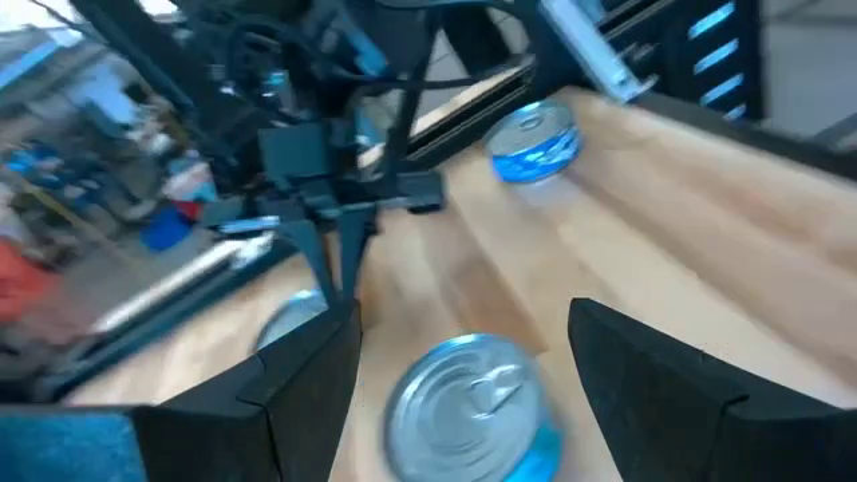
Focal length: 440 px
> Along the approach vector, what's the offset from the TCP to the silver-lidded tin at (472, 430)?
6.0 cm along the approach axis.
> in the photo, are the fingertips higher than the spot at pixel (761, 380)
Yes.
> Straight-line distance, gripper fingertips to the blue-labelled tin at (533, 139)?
About 29.7 cm.
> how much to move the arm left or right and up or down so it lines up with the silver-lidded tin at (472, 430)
Move 0.8 cm to the right and 9.1 cm down to align with the silver-lidded tin at (472, 430).
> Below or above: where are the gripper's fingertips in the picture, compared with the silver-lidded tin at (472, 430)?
The gripper's fingertips appear above the silver-lidded tin at (472, 430) in the picture.
